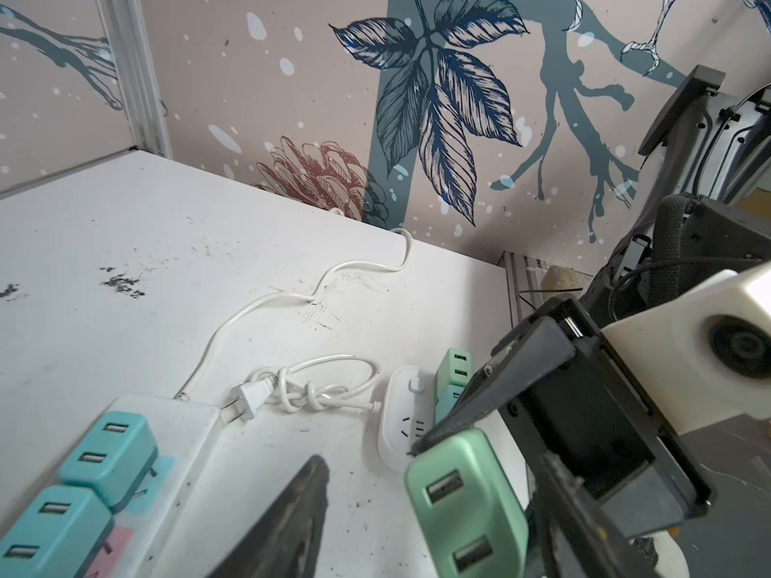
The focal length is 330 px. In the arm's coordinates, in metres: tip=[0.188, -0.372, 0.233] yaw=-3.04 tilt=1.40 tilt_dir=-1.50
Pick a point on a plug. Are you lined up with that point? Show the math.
Plug: at (464, 499)
Going straight down, the gripper lands at: (417, 492)
Error right in the picture ≈ 0.014 m
Error up in the picture ≈ -0.002 m
Picture right, in the arm's axes = (cos(yaw), sin(yaw)) = (cos(-3.04), sin(-3.04)) = (-0.995, -0.101)
Picture up, in the arm's axes = (-sin(yaw), cos(yaw)) = (0.101, -0.995)
Move = error right × picture right + error up × picture up = 0.014 × (-0.995, -0.101) + (-0.002) × (0.101, -0.995) = (-0.014, 0.001) m
New position = tip + move = (0.188, -0.372) + (-0.014, 0.001) = (0.174, -0.371) m
Distance to move = √((-0.014)² + 0.001²) = 0.014 m
Lined up (within 0.02 m)? 0.014 < 0.02, so yes
